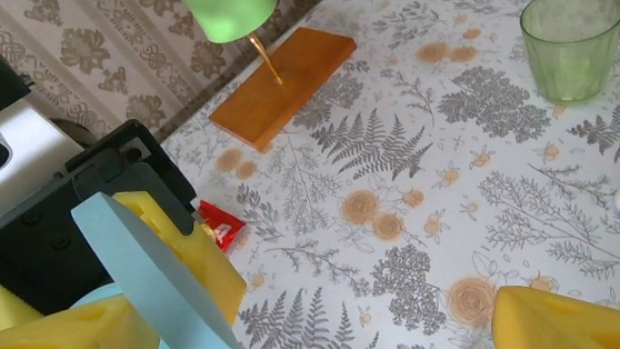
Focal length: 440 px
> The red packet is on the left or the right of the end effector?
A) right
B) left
B
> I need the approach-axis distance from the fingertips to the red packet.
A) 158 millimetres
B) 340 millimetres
B
